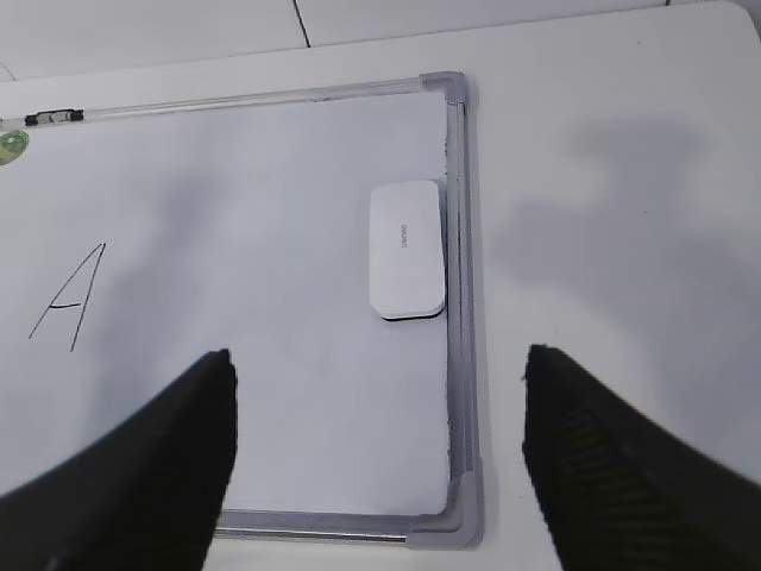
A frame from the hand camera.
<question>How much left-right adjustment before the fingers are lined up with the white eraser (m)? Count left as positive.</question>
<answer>-0.030</answer>
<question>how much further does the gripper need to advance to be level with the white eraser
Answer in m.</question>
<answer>0.316</answer>
